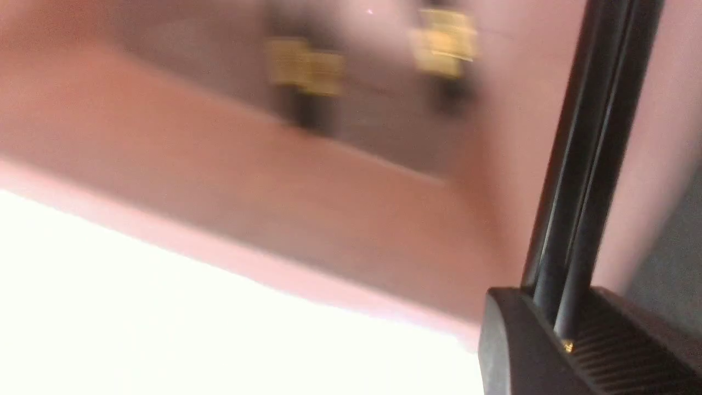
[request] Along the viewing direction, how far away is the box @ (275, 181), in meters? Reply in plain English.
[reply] Measured from the camera, the box @ (275, 181) is 0.208 m away.
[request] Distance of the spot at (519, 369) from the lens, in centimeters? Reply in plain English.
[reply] Looking through the camera, the spot at (519, 369) is about 8.5 cm away.
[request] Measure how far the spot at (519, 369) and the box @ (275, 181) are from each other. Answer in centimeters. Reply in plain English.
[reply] The spot at (519, 369) and the box @ (275, 181) are 14.2 cm apart.
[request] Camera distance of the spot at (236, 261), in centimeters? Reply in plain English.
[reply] Seen from the camera, the spot at (236, 261) lies at a depth of 16.8 cm.
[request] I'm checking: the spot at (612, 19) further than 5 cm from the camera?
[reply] Yes.
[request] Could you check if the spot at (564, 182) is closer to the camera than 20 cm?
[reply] Yes.
